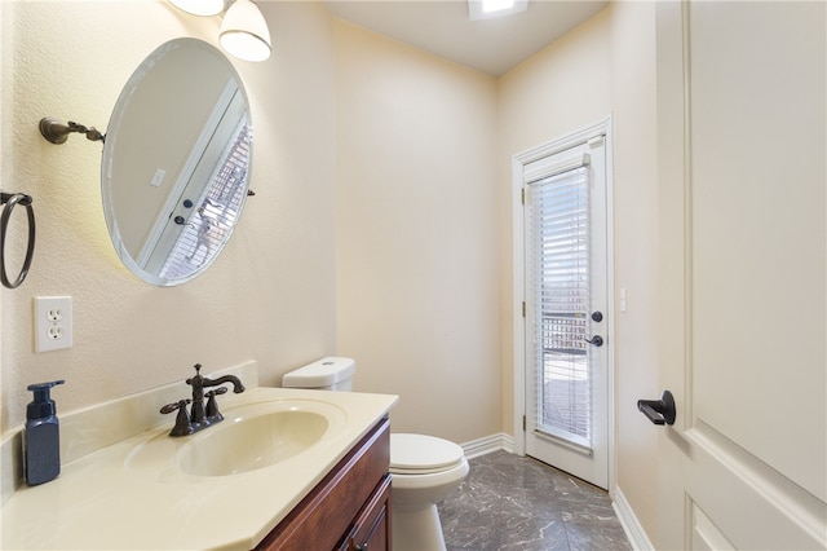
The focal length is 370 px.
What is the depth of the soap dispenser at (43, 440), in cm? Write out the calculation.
Opposite edges: (45, 382), (40, 484)
Actual size: about 19.3 cm
Apparent size = sqrt((45 - 40)^2 + (484 - 382)^2) = 102 px
Depth = focal length * actual size / apparent size = 370 * 19.3 / 102 = 70.0 cm
